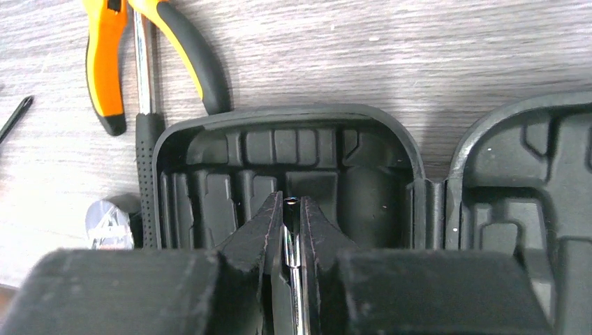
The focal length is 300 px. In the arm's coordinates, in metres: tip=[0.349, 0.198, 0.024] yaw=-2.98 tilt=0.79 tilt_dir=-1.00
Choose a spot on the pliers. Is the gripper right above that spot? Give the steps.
Pliers: at (101, 72)
Where the gripper would land: (291, 202)
Offset right in the image ≈ -0.136 m
Offset up in the image ≈ 0.070 m
Image right, in the arm's axes = (cos(yaw), sin(yaw)) = (cos(-2.98), sin(-2.98)) = (-0.987, -0.161)
Image up, in the arm's axes = (-sin(yaw), cos(yaw)) = (0.161, -0.987)
Move = offset right · image right + offset up · image up = -0.136 · (-0.987, -0.161) + 0.070 · (0.161, -0.987) = (0.146, -0.047) m
New position = tip + move = (0.349, 0.198) + (0.146, -0.047) = (0.495, 0.151) m
Length of the move = √(0.146² + (-0.047)²) = 0.153 m
Lined up (within 0.02 m)? 0.153 ≥ 0.02, so no
